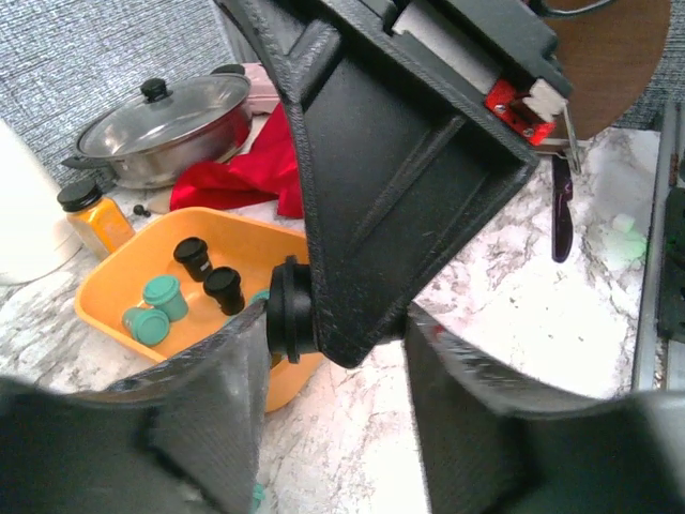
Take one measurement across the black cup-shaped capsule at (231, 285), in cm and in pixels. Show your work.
Real size ≈ 3.0 cm
Endpoints: (216, 300), (240, 278)
Size in the image = √((240 − 216)² + (300 − 278)²) = 33 px
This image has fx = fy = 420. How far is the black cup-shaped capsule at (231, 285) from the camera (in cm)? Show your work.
Distance = focal length × real size / size in the image = 420 × 3.0 / 33 = 38.2 cm
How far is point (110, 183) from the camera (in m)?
0.669
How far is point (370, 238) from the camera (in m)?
0.117
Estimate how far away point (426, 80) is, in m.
0.098
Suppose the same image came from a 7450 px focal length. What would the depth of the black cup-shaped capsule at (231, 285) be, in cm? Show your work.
Distance = focal length × real size / size in the image = 7450 × 3.0 / 33 = 677.3 cm
